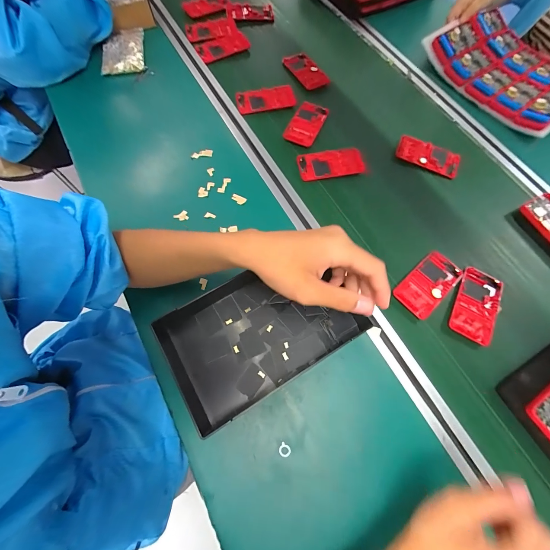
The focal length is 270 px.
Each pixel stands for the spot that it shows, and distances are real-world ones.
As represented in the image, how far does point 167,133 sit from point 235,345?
1.877ft

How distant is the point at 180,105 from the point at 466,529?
829 mm

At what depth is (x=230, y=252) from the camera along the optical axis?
0.931 ft

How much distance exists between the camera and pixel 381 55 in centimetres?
66.8

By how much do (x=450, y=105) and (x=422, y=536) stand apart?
0.78 m

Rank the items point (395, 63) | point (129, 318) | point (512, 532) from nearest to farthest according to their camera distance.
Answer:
point (512, 532), point (129, 318), point (395, 63)

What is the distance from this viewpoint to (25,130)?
71.2 centimetres

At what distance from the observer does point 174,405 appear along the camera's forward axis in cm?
37.6

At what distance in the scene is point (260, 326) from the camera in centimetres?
40.0

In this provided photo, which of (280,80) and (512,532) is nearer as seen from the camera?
(512,532)

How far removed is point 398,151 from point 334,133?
0.473 feet

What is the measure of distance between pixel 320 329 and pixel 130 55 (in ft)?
2.40

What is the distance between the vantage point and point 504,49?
66.9cm

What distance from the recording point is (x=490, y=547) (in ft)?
0.78

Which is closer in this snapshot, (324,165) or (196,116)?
(324,165)

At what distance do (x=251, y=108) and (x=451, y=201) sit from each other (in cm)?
46.6

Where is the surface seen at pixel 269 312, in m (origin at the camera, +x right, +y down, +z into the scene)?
(-0.009, 0.057, 0.407)

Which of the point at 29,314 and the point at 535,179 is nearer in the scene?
the point at 29,314

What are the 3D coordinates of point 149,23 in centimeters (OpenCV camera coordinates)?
(-30.9, -61.9, 66.2)

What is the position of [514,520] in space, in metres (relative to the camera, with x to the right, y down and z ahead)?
(0.216, 0.221, 0.243)

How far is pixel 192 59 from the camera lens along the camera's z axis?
24.38 inches

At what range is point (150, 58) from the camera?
637 millimetres

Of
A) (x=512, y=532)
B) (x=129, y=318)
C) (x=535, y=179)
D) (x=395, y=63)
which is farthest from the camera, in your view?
(x=395, y=63)
